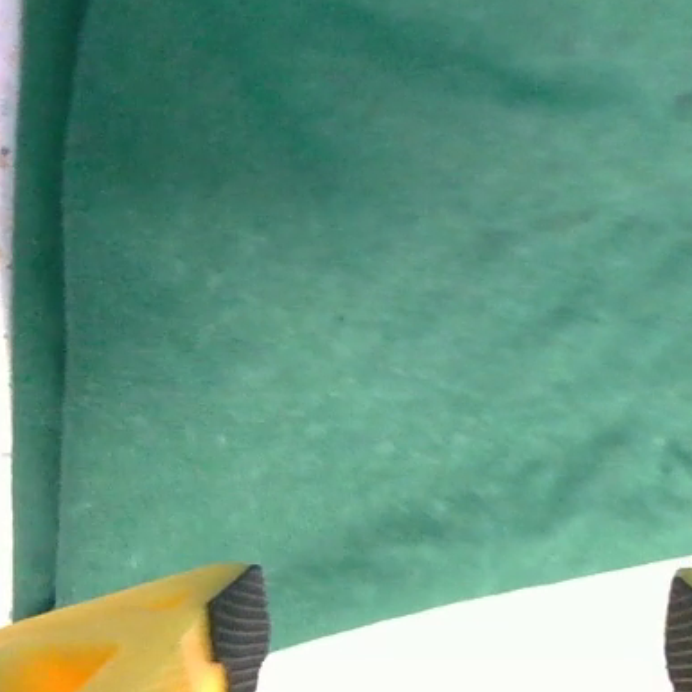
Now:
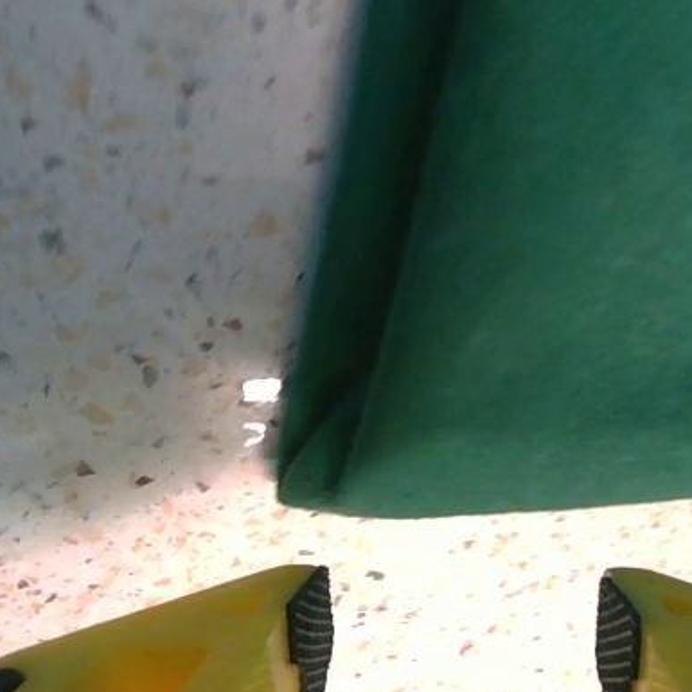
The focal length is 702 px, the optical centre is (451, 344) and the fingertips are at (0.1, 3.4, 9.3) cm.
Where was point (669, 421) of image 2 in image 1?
[339, 570]
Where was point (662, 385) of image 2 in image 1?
[327, 545]
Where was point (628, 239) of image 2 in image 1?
[257, 455]
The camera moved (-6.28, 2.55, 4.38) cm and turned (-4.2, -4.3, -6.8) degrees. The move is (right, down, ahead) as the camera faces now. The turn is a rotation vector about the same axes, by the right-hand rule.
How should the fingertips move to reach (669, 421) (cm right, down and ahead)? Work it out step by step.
Same point in image 1: (339, 570)
Lens distortion: small
Without the rotation = (339, 570) rotated by (4.2, 4.3, 6.8) degrees = (372, 501)
Shift in x = 372 − 669 = -297 px
Pixels from centre = 372 − 451 = -79 px
Depth = (focal length × move right − pixels from centre × move ahead) / shift = (702 × (-6.28) − (-79) × 4.38) / (-297) = (-4408.56 − (-346.02)) / (-297) = -4062.54 / (-297) = 13.7 cm
Right of the camera = (x − centre x) × depth / focal length = (669 − 451) × 13.7 / 702 = 4.3 cm
Down from the camera = (y − centre y) × depth / focal length = (421 − 344) × 13.7 / 702 = 1.5 cm
Offset = (right, down, depth) − fingertips = (4.3, 1.5, 13.7) − (0.1, 3.4, 9.3) = (4.2, -1.9, 4.4) cm
Between the fingers? no
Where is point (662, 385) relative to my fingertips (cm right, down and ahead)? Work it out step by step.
Same point in image 1: (327, 545)
Lens distortion: small
Without the rotation = (327, 545) rotated by (4.2, 4.3, 6.8) degrees = (363, 476)
Shift in x = 363 − 662 = -299 px
Pixels from centre = 363 − 451 = -88 px
Depth = (focal length × move right − pixels from centre × move ahead) / shift = (702 × (-6.28) − (-88) × 4.38) / (-299) = (-4408.56 − (-385.44)) / (-299) = -4023.12 / (-299) = 13.5 cm
Right of the camera = (x − centre x) × depth / focal length = (662 − 451) × 13.5 / 702 = 4.1 cm
Down from the camera = (y − centre y) × depth / focal length = (385 − 344) × 13.5 / 702 = 0.8 cm
Offset = (right, down, depth) − fingertips = (4.1, 0.8, 13.5) − (0.1, 3.4, 9.3) = (4.0, -2.6, 4.2) cm
Between the fingers? no
